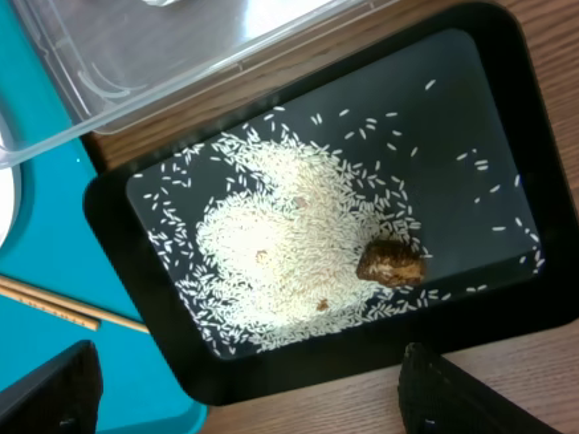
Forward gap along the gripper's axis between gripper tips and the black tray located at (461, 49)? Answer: 7.4 inches
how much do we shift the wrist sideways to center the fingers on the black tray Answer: right: 4.7 inches
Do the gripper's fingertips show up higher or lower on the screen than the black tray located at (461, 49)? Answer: lower
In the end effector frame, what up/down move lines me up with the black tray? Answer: up: 2.1 inches
